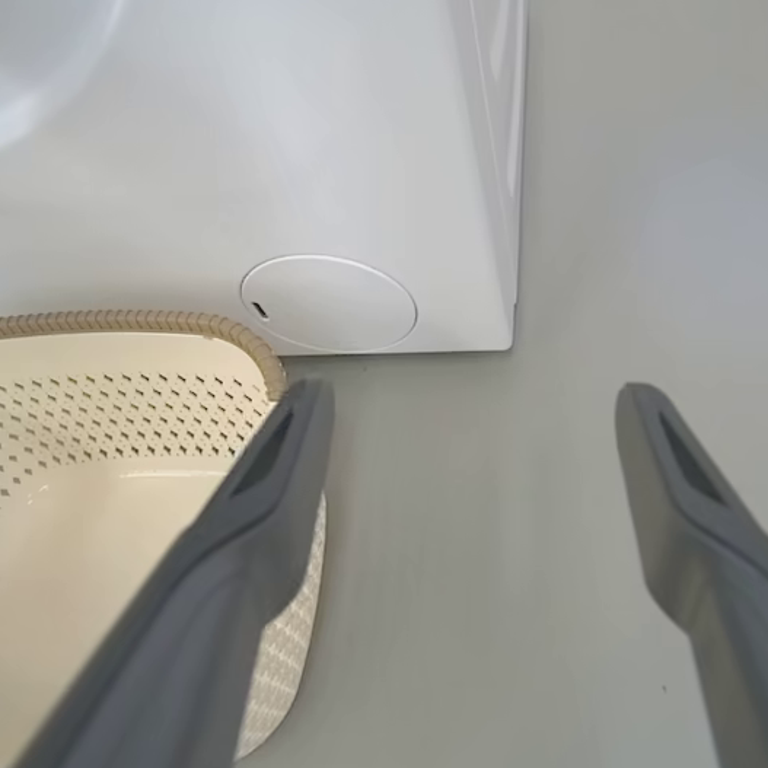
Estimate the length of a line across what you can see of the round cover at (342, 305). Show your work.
Real span ≈ 10.1 cm
Edge pixels: (244, 305), (416, 305)
Span in the image = 416 - 244 = 172 px
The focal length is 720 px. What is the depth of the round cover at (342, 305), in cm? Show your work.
Depth = focal length · real span / span in the image = 720 · 10.1 / 172 = 42.3 cm
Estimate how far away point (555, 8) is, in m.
0.651
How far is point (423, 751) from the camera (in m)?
0.338
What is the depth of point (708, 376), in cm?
42.1
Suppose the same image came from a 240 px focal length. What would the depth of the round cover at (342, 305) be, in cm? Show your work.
Depth = focal length · real span / span in the image = 240 · 10.1 / 172 = 14.1 cm
